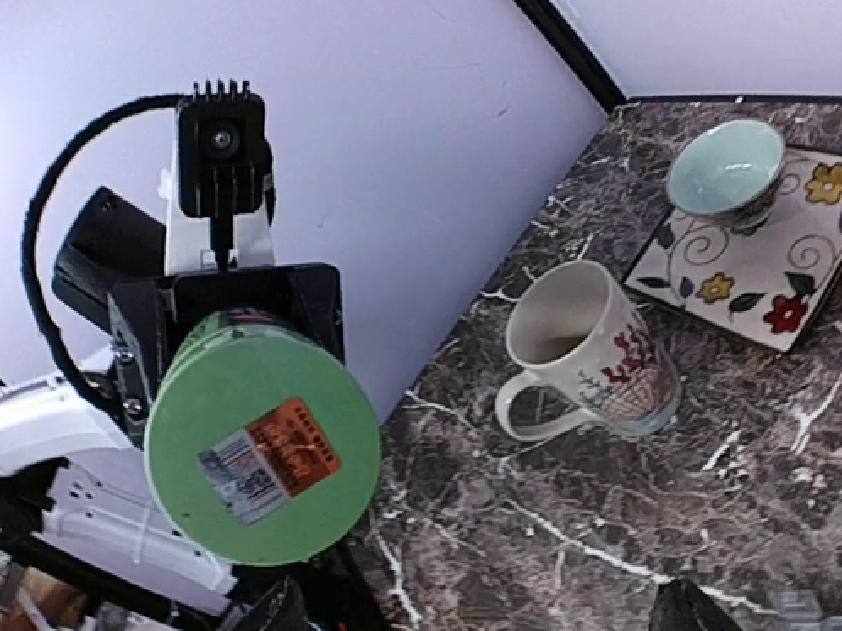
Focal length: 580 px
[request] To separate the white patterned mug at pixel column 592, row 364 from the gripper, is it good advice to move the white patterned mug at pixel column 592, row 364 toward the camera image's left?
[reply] no
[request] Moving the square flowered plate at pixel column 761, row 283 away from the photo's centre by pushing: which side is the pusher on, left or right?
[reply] left
